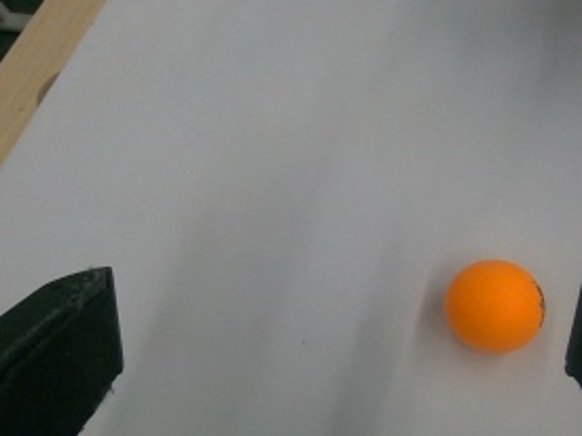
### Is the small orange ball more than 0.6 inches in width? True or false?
True

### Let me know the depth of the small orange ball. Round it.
7 inches

